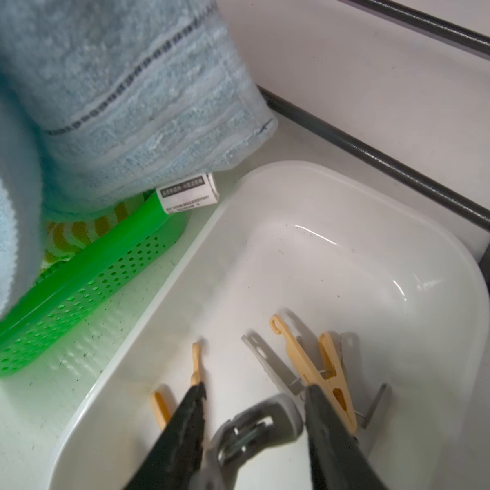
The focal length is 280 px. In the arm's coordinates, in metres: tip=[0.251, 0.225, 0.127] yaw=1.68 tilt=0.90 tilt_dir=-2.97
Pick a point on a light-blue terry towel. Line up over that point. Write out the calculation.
Light-blue terry towel: pixel (99, 99)
Where the gripper would land: (266, 388)
Gap right in the image ~ -0.054 m
Gap up in the image ~ 0.090 m
Image right, in the arm's axes = (cos(yaw), sin(yaw)) = (cos(1.68), sin(1.68)) = (-0.109, 0.994)
Image up, in the arm's axes = (-sin(yaw), cos(yaw)) = (-0.994, -0.109)
Move = gap right * image right + gap up * image up = -0.054 * (-0.109, 0.994) + 0.090 * (-0.994, -0.109) = (-0.084, -0.063) m
New position = tip + move = (0.251, 0.225) + (-0.084, -0.063) = (0.167, 0.162) m
Distance to move = sqrt((-0.084)**2 + (-0.063)**2) = 0.105 m
Lined up already (within 0.02 m)? 0.105 >= 0.02, so no
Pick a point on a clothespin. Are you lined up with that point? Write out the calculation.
Clothespin: pixel (333, 385)
Where the gripper would land: (266, 388)
Gap right in the image ~ 0.044 m
Gap up in the image ~ 0.002 m
Image right, in the arm's axes = (cos(yaw), sin(yaw)) = (cos(1.68), sin(1.68)) = (-0.109, 0.994)
Image up, in the arm's axes = (-sin(yaw), cos(yaw)) = (-0.994, -0.109)
Move = gap right * image right + gap up * image up = 0.044 * (-0.109, 0.994) + 0.002 * (-0.994, -0.109) = (-0.007, 0.044) m
New position = tip + move = (0.251, 0.225) + (-0.007, 0.044) = (0.244, 0.269) m
Distance to move = sqrt((-0.007)**2 + 0.044**2) = 0.045 m
Lined up (within 0.02 m)? 0.045 >= 0.02, so no
